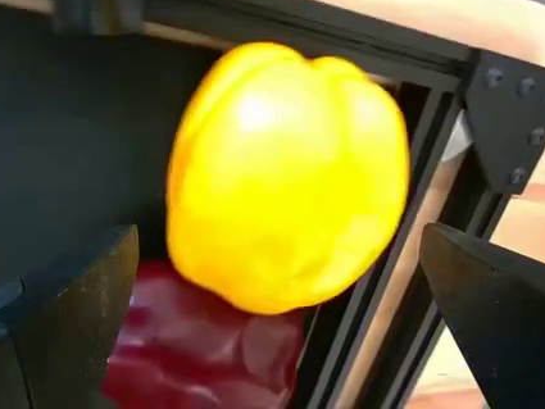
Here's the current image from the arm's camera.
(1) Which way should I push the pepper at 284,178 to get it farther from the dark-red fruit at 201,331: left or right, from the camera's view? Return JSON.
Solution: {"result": "right"}
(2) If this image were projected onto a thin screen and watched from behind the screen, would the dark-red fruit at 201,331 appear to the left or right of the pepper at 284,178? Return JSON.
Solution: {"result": "right"}
